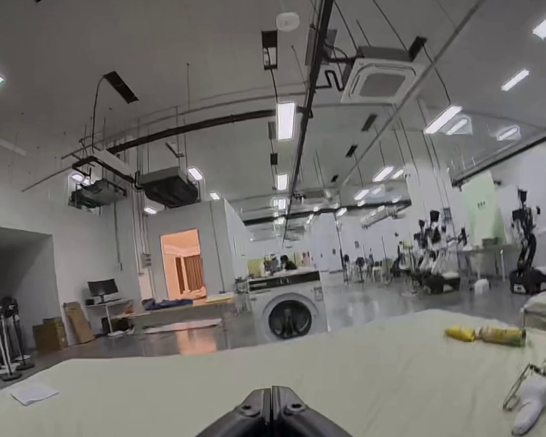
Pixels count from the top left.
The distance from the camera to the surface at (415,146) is 700 centimeters.
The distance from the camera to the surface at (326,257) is 812 centimeters.
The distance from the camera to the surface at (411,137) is 707 centimeters.
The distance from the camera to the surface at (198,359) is 97 centimeters.
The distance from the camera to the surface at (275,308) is 208 centimeters.
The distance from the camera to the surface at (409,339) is 79 centimeters.
